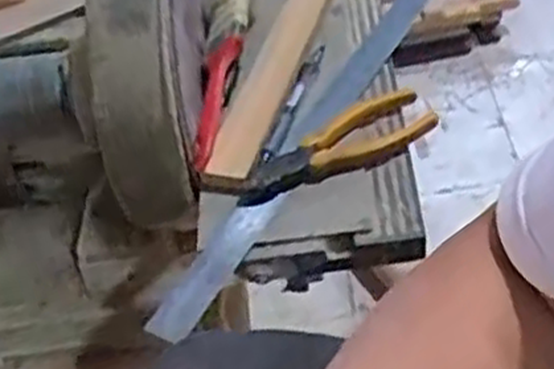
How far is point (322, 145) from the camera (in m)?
0.62
